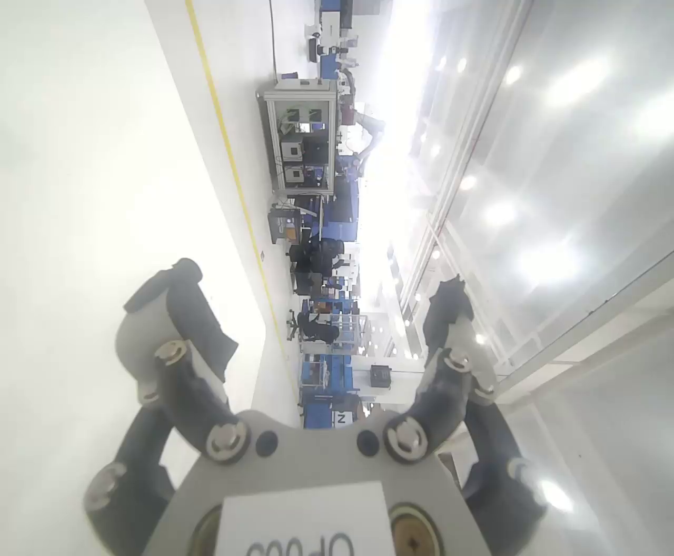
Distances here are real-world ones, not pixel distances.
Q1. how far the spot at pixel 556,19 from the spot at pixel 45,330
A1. 946.2 cm

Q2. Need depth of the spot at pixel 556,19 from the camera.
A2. 527.6 cm

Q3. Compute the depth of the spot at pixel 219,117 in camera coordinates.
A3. 195.1 cm

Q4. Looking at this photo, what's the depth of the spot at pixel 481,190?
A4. 708.4 cm

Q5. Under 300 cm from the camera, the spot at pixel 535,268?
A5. no

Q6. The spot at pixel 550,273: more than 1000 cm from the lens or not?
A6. no

